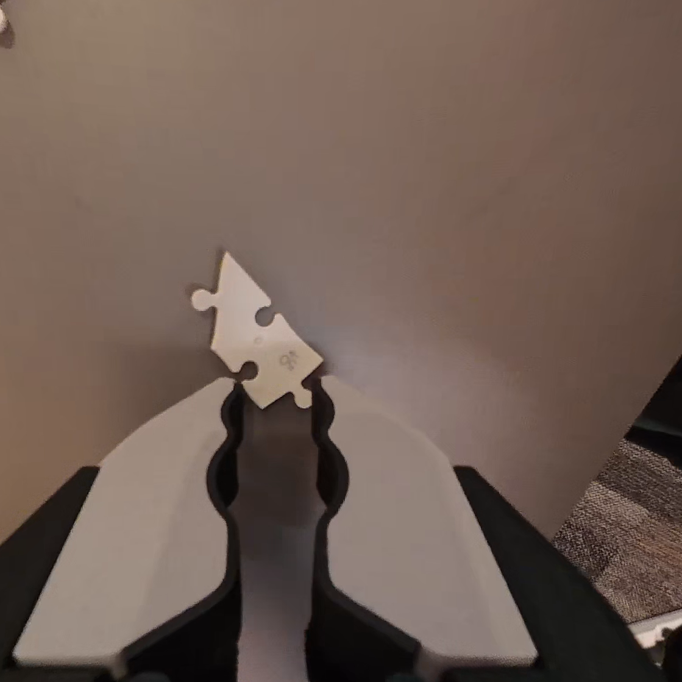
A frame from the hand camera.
Point [311, 327] is further than point [422, 509] by how much?
around 6.3cm
What's the z-distance of point [36, 86] from the camera?
around 12.1cm
Tell me which of point [419, 98] and point [497, 526] sits nearer to the lens.
point [497, 526]
In this image, which is closer: point [149, 398] or point [569, 563]?
point [569, 563]
distance point [149, 398] and point [419, 98]
around 10.9cm
What distance separates point [497, 526] from point [569, 563]?
around 1.1cm
